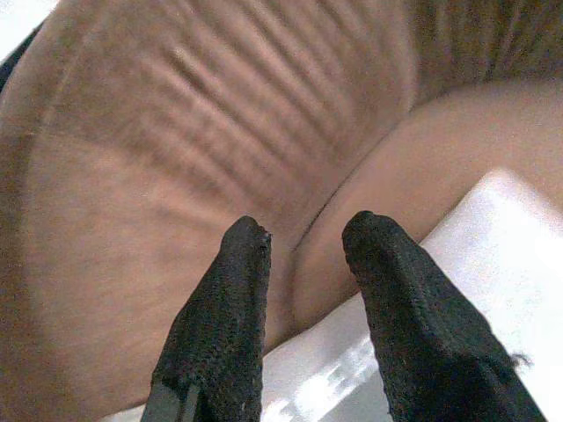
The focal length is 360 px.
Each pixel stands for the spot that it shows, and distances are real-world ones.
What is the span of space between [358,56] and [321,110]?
8.6 centimetres

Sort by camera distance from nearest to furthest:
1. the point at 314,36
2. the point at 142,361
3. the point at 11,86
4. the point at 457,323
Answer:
the point at 457,323
the point at 142,361
the point at 11,86
the point at 314,36

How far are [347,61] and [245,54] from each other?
0.460ft

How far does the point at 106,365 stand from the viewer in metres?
0.281

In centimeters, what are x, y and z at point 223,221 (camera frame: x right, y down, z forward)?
(-7.3, 1.2, 42.1)

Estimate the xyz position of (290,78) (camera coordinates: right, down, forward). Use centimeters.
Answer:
(0.5, -16.5, 44.2)

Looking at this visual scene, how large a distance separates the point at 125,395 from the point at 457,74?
1.923ft

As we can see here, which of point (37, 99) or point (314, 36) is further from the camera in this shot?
point (314, 36)

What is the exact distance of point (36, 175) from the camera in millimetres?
321

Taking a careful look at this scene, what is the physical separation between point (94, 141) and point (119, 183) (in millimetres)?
46

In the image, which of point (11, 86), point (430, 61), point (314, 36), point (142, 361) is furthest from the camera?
point (430, 61)

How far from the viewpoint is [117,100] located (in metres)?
0.357

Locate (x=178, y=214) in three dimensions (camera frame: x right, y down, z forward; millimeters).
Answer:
(-115, 2, 380)

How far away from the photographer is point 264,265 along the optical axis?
84 mm

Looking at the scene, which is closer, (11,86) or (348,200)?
(11,86)

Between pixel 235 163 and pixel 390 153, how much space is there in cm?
26.6

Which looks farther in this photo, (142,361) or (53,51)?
(53,51)

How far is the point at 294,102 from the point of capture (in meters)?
0.452

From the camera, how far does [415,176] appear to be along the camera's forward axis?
52.3cm

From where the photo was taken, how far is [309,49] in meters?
0.442

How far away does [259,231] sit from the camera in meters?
0.094

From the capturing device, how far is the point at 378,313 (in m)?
0.074

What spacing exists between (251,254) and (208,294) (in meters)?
0.016
